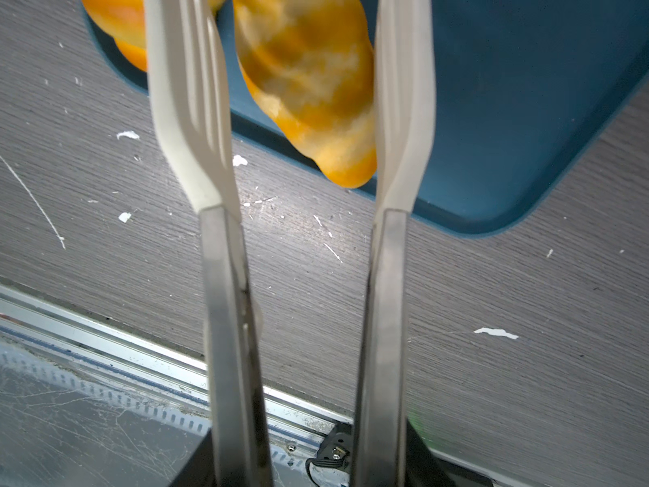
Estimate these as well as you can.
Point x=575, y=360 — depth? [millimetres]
234
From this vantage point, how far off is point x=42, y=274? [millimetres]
238
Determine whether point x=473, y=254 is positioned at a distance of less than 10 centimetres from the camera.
no
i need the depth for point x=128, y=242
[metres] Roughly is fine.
0.21
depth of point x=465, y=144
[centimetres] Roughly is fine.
16
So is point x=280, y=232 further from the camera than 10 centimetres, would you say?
yes
